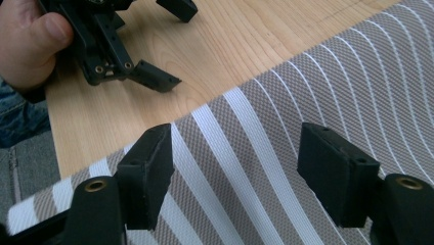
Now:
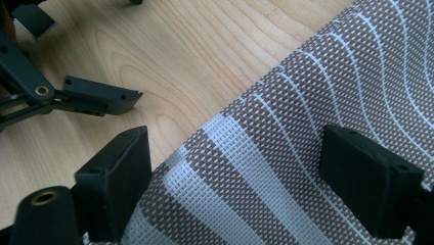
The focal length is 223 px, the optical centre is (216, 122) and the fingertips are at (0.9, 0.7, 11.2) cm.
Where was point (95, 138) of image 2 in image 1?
[142, 105]
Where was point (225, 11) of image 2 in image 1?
[246, 39]
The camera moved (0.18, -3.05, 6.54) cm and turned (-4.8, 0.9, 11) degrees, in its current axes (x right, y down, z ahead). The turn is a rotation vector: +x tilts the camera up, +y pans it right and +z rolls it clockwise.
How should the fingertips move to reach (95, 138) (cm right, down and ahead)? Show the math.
Match in image 1: (142, 105)
Lens distortion: small
Without the rotation = (142, 105) rotated by (4.8, -0.9, -11) degrees = (134, 101)
Parallax in x = 134 - 95 = 39 px
Pixels from centre = 134 - 216 = -82 px
Depth = (focal length · move right - pixels from centre · move ahead) / parallax = (223 · 0.18 - (-82) · 6.54) / 39 = (40.14 - (-536.28)) / 39 = 576.42 / 39 = 14.8 cm
Right of the camera = (x - centre x) · depth / focal length = (95 - 216) · 14.8 / 223 = -8.0 cm
Down from the camera = (y - centre y) · depth / focal length = (138 - 122) · 14.8 / 223 = 1.1 cm
From the fingertips = (right, down, depth) - fingertips = (-8.0, 1.1, 14.8) - (0.9, 0.7, 11.2) = (-8.9, 0.4, 3.6) cm
Between the fingers? no
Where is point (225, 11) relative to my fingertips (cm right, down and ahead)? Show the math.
Match in image 1: (246, 39)
Lens distortion: small
Without the rotation = (246, 39) rotated by (4.8, -0.9, -11) degrees = (225, 13)
Parallax in y = 13 - 11 = 2 px, too small to triangulate
Depth ≈ 16.8 cm
Right of the camera = (x - centre x) · depth / focal length = (225 - 216) · 16.8 / 223 = 0.7 cm
Down from the camera = (y - centre y) · depth / focal length = (11 - 122) · 16.8 / 223 = -8.4 cm
From the fingertips = (right, down, depth) - fingertips = (0.7, -8.4, 16.8) - (0.9, 0.7, 11.2) = (-0.2, -9.1, 5.6) cm
Between the fingers? no
